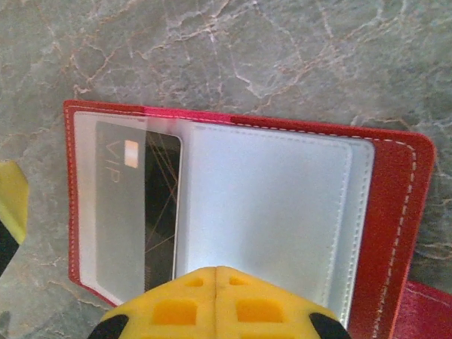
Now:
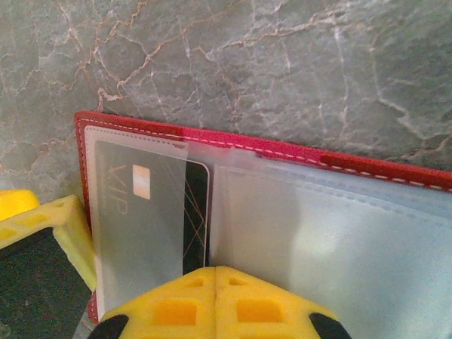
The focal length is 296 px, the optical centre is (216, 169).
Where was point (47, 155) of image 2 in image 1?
[36, 142]
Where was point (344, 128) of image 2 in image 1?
[221, 96]
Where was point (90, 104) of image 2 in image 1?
[68, 97]
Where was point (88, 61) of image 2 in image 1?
[67, 65]
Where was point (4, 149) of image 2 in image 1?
[1, 142]
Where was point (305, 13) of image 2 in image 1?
[194, 26]
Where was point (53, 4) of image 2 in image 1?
[42, 24]
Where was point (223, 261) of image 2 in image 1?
moved
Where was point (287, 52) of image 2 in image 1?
[187, 50]
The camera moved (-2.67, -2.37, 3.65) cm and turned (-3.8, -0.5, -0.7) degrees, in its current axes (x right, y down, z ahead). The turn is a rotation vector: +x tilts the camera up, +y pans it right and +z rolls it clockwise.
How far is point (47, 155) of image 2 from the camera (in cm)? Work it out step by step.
Same point in image 1: (36, 142)
Lens distortion: small
With the camera's turn undone = (36, 142) rotated by (3.8, 0.5, 0.7) degrees = (38, 120)
Shift in y = 120 − 155 = -35 px
Pixels from centre = 120 − 169 = -49 px
Depth = (focal length × move down − pixels from centre × move ahead) / shift = (296 × (-2.37) − (-49) × 3.65) / (-35) = (-701.52 − (-178.85)) / (-35) = -522.67 / (-35) = 14.9 cm
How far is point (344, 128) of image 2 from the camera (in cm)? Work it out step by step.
Same point in image 1: (221, 96)
Lens distortion: small
With the camera's turn undone = (221, 96) rotated by (3.8, 0.5, 0.7) degrees = (225, 75)
Shift in x = 225 − 344 = -119 px
Pixels from centre = 225 − 216 = 9 px
Depth = (focal length × move right − pixels from centre × move ahead) / shift = (296 × (-2.67) − 9 × 3.65) / (-119) = (-790.32 − 32.85) / (-119) = -823.17 / (-119) = 6.9 cm
